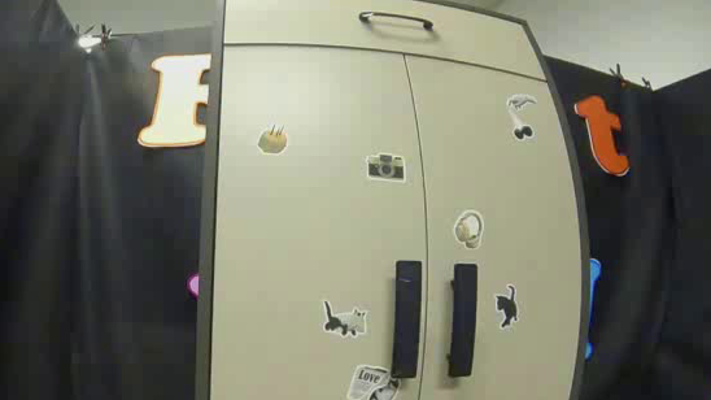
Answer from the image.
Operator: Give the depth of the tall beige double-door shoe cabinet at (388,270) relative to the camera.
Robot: 49.1 cm
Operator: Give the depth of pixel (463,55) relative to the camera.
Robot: 62.5 cm
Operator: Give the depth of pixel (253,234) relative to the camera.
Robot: 46.4 cm
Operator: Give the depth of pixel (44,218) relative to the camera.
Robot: 69.8 cm
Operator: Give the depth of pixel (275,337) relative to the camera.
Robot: 43.7 cm
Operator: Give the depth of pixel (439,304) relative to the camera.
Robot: 49.5 cm
